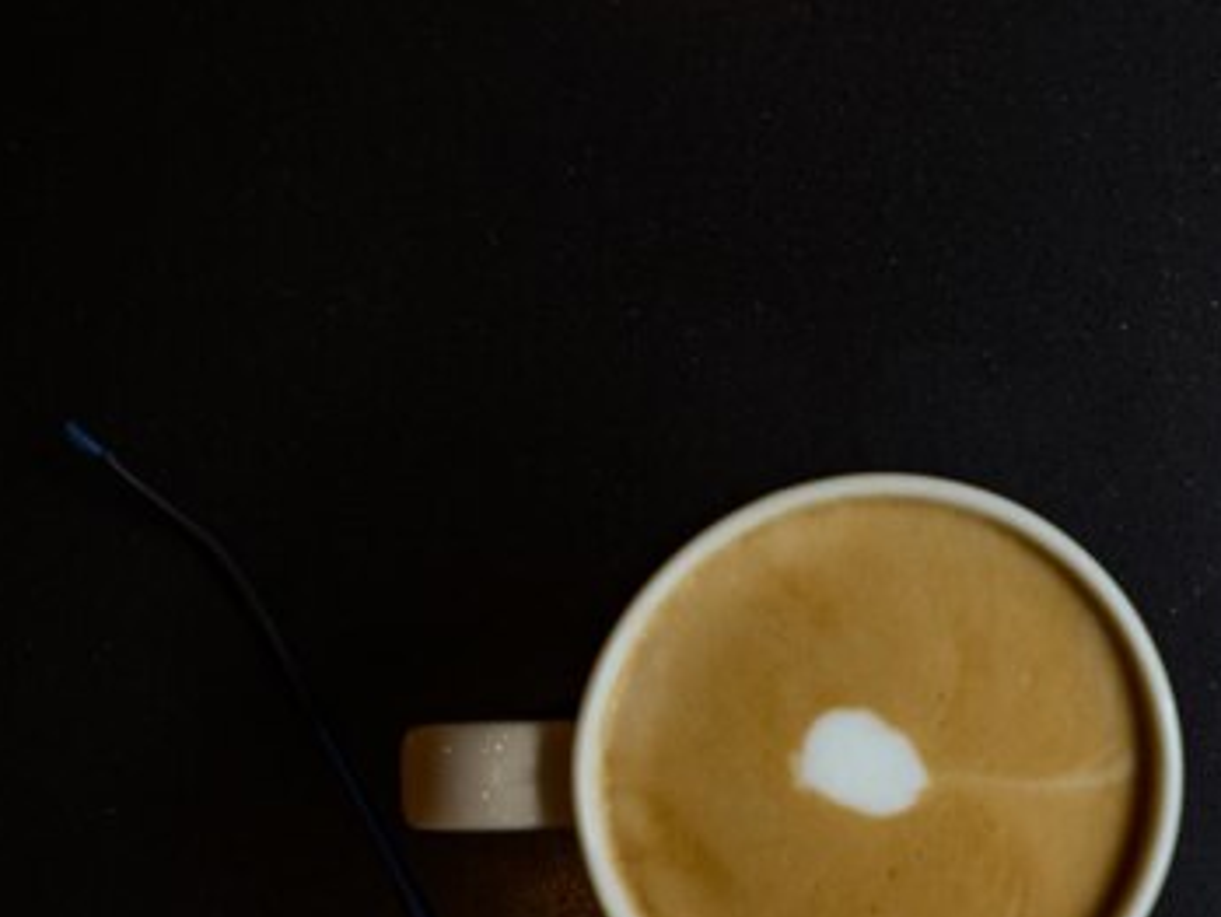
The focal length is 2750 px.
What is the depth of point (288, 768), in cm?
52.1
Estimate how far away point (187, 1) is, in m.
0.53
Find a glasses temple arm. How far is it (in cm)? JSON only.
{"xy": [316, 719], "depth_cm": 51.6}
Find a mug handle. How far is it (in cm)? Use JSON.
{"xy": [488, 775], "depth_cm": 47.6}
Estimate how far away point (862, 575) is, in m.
0.48
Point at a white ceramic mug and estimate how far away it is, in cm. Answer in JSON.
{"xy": [579, 796], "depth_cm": 47.3}
